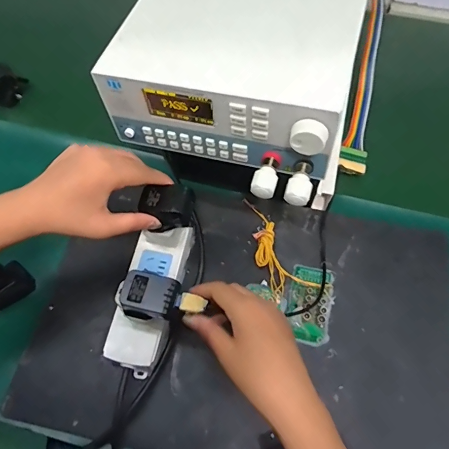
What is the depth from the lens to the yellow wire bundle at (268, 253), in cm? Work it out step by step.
Edge pixels: (244, 198), (314, 288)
Physical span across the view: about 13.1 cm
Span in pixels = sqrt((314 - 244)^2 + (288 - 198)^2) = 114 px
Focal length: about 400 px
Distance from the camera = focal length * physical span / span in pixels = 400 * 13.1 / 114 = 46.0 cm
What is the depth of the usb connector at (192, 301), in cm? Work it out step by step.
Edge pixels: (176, 304), (208, 304)
Physical span across the view: about 2.9 cm
Span in pixels = 208 - 176 = 32 px
Distance from the camera = focal length * physical span / span in pixels = 400 * 2.9 / 32 = 36.2 cm
